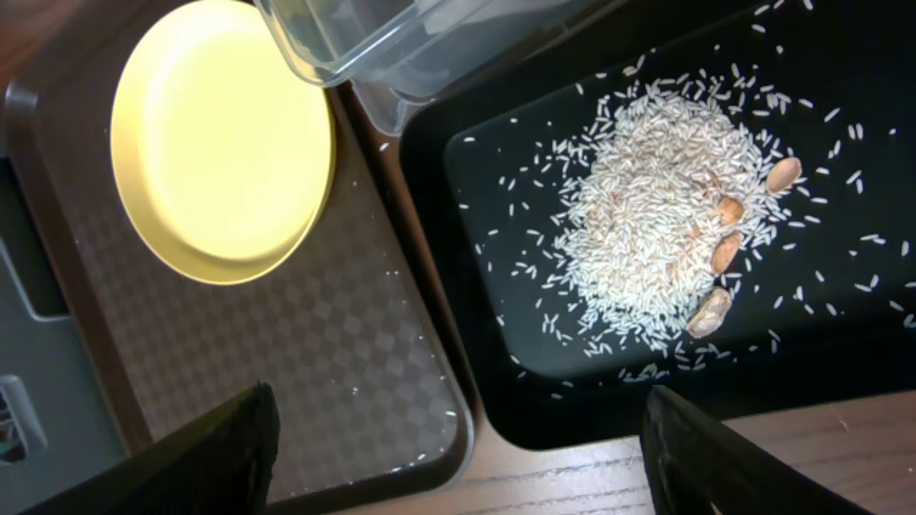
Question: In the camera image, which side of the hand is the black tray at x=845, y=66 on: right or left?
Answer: right

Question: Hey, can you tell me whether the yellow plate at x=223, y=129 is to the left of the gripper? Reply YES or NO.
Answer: YES

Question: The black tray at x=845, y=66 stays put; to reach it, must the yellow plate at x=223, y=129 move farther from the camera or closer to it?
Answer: closer

